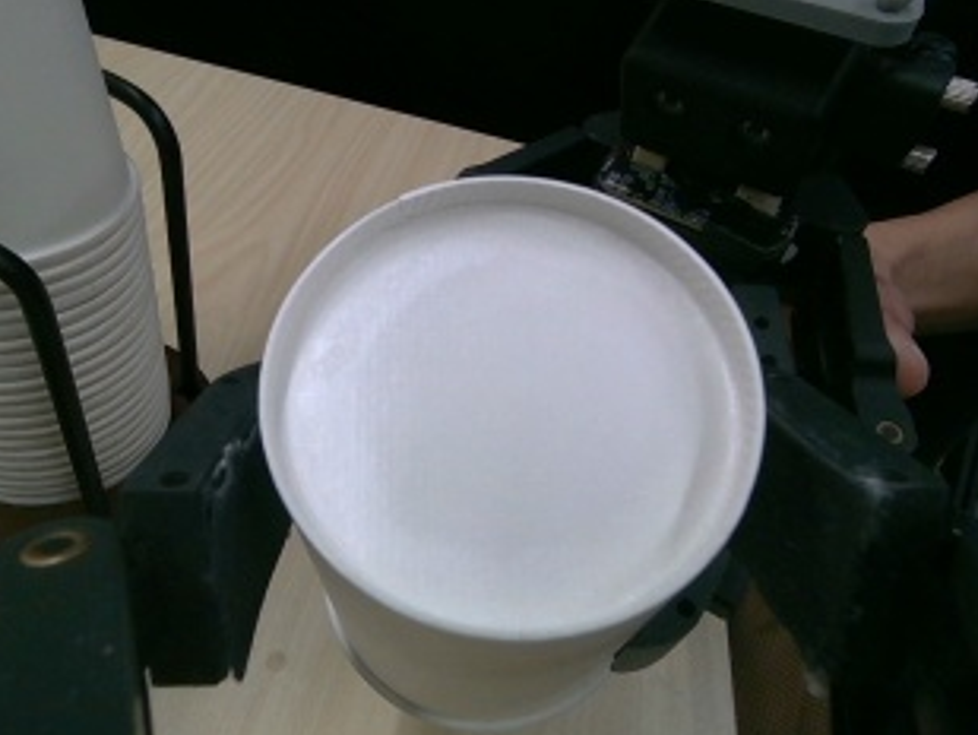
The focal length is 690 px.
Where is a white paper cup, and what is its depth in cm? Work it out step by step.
Pixel: (514, 394)
Edge pixels: (302, 528), (749, 342)
Size in pixels = √((749 - 302)² + (528 - 342)²) = 484 px
Actual size ≈ 5.3 cm
Depth = focal length · actual size / size in pixels = 690 · 5.3 / 484 = 7.6 cm
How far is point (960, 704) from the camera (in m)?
0.061
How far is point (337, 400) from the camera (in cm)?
7.7
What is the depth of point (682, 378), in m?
0.078
